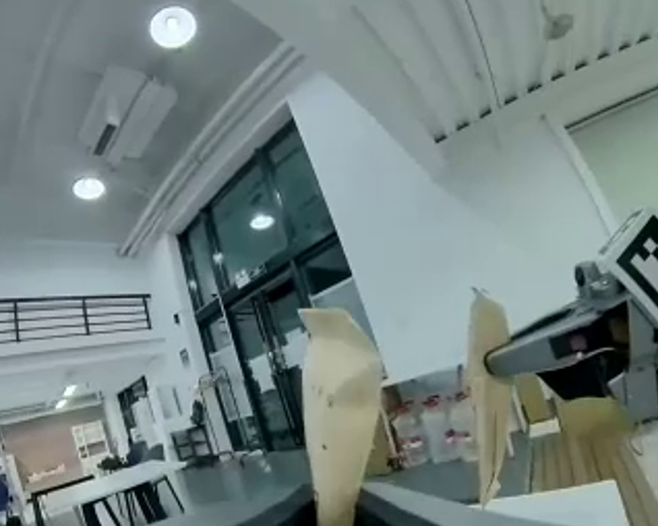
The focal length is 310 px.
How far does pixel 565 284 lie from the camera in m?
2.333

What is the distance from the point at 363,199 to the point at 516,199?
1.565 m

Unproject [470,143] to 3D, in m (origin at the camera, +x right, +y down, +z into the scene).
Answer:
(1.342, -1.177, 2.883)

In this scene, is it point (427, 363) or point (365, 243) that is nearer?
point (427, 363)

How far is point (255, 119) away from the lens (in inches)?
184.74

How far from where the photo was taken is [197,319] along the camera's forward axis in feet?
18.751

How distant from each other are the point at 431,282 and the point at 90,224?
6.921 metres

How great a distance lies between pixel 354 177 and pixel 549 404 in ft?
9.923

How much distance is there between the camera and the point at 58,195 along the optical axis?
5267 millimetres

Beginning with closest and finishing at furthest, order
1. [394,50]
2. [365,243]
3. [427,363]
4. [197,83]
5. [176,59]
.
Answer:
[394,50]
[427,363]
[365,243]
[176,59]
[197,83]

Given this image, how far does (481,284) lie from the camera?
274.4cm

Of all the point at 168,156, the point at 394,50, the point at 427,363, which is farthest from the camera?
the point at 168,156

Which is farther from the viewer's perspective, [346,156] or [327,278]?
[327,278]

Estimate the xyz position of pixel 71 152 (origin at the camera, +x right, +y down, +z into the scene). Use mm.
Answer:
(-4601, -2238, 4749)

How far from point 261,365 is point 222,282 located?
171.6 cm

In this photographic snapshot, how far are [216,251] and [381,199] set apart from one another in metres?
3.503

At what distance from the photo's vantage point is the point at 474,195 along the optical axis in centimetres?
284.9

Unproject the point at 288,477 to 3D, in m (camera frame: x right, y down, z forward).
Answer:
(-0.456, 2.396, 2.963)

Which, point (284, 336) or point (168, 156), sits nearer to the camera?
point (284, 336)

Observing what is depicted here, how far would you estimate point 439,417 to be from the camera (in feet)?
7.265

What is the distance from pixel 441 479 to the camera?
1849 millimetres

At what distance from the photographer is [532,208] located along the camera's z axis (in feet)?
8.372

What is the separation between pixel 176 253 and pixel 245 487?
15.694 ft
